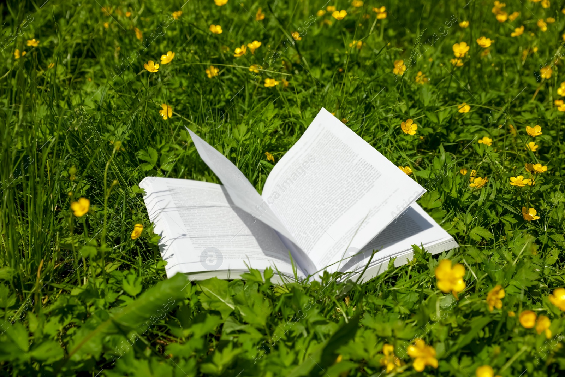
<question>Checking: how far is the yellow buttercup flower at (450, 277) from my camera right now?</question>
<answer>around 38.9 cm</answer>
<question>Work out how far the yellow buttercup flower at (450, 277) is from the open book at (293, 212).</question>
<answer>around 17.0 cm</answer>
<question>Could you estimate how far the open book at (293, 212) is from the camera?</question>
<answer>around 50.9 cm</answer>
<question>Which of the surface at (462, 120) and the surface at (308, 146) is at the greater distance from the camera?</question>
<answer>the surface at (462, 120)</answer>
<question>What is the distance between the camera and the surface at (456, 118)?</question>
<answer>around 67.4 cm</answer>
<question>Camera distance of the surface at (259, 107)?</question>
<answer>around 68.5 cm</answer>
